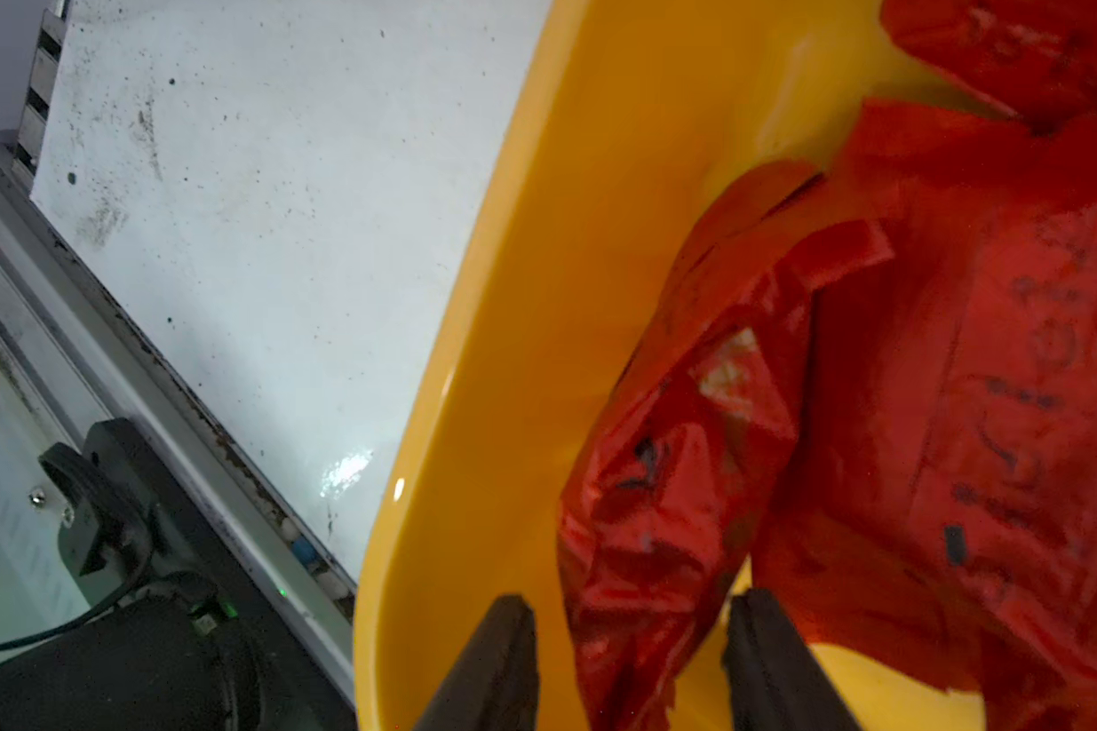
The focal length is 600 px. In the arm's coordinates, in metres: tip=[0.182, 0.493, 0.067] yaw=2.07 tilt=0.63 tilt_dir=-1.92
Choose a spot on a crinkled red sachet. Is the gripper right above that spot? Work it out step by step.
Crinkled red sachet: at (671, 464)
Where the gripper would land: (630, 624)
Error right in the picture ≈ 0.009 m
Error up in the picture ≈ 0.026 m
Picture right, in the arm's axes = (cos(yaw), sin(yaw)) = (cos(2.07), sin(2.07)) = (-0.479, 0.878)
Picture up, in the arm's axes = (-sin(yaw), cos(yaw)) = (-0.878, -0.479)
Move = error right · picture right + error up · picture up = 0.009 · (-0.479, 0.878) + 0.026 · (-0.878, -0.479) = (-0.027, -0.005) m
Goal = tip + move = (0.182, 0.493) + (-0.027, -0.005) = (0.155, 0.488) m
Distance to move = √((-0.027)² + (-0.005)²) = 0.027 m
Lined up (within 0.02 m)? 0.027 ≥ 0.02, so no
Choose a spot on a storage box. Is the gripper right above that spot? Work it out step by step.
Storage box: at (615, 131)
Where the gripper would land: (630, 624)
Error right in the picture ≈ -0.002 m
Error up in the picture ≈ 0.073 m
Picture right, in the arm's axes = (cos(yaw), sin(yaw)) = (cos(2.07), sin(2.07)) = (-0.479, 0.878)
Picture up, in the arm's axes = (-sin(yaw), cos(yaw)) = (-0.878, -0.479)
Move = error right · picture right + error up · picture up = -0.002 · (-0.479, 0.878) + 0.073 · (-0.878, -0.479) = (-0.063, -0.037) m
Goal = tip + move = (0.182, 0.493) + (-0.063, -0.037) = (0.119, 0.456) m
Distance to move = √((-0.063)² + (-0.037)²) = 0.073 m
Lined up (within 0.02 m)? 0.073 ≥ 0.02, so no
